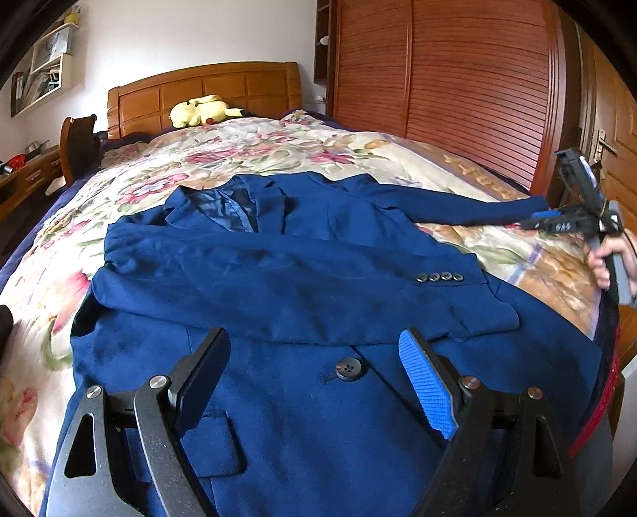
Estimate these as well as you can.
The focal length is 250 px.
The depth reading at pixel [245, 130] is 116.0 cm.
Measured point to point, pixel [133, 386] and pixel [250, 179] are 41.9 cm apart.
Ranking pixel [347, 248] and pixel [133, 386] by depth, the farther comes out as pixel [347, 248].
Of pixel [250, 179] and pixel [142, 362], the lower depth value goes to pixel [142, 362].
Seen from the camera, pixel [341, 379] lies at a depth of 15.3 cm.
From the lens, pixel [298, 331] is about 18.7 cm away.
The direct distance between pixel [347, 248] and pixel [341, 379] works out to 17.2 cm.
